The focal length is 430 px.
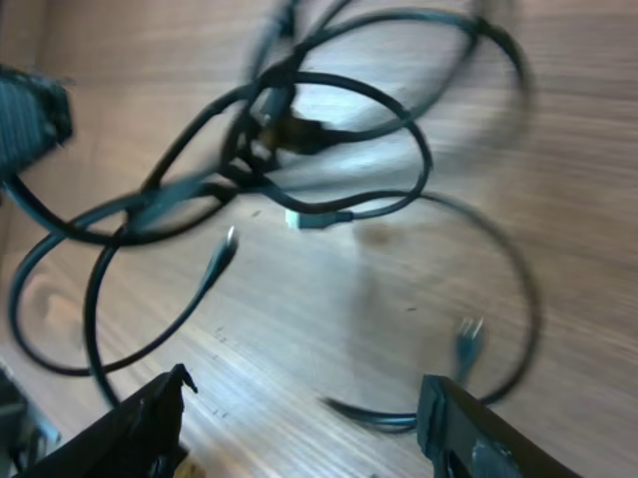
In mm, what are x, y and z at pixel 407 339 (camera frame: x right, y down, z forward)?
(69, 79, 341)

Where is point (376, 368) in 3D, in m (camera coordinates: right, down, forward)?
(0.047, 0.106, 0.354)

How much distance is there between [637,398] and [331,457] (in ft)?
0.76

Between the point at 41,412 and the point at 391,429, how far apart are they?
0.62 m

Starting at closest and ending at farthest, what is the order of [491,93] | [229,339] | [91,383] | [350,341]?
1. [491,93]
2. [350,341]
3. [229,339]
4. [91,383]

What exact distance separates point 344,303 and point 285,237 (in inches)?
3.49

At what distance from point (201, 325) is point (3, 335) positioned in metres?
0.55

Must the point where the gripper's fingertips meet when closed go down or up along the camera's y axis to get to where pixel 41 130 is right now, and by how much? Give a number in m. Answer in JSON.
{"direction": "up", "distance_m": 0.064}

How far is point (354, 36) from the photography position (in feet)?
1.26

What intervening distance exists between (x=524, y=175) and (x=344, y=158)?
14.6cm

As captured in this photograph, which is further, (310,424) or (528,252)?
(310,424)

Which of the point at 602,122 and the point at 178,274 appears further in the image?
the point at 178,274

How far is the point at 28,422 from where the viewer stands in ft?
7.29

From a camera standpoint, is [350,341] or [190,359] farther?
[190,359]

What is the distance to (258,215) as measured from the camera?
0.43 meters

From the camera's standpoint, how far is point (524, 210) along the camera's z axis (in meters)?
0.30

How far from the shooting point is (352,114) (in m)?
0.38

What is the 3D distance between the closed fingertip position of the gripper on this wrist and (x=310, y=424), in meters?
0.32

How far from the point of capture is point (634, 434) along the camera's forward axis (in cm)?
26.0

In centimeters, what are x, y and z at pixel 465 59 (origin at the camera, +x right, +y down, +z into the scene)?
(11.1, -13.6, 32.6)

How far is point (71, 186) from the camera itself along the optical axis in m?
0.65

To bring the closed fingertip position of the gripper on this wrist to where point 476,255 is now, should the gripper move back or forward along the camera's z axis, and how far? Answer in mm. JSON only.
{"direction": "forward", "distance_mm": 220}

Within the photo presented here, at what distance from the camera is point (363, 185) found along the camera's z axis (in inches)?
14.55

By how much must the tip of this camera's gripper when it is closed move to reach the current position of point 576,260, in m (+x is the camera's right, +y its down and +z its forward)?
(0.168, -0.020, 0.186)

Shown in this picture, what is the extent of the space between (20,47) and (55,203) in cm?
29.4

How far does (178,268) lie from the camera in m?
0.50

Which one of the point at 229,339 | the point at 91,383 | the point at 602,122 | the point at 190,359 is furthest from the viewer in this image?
the point at 91,383
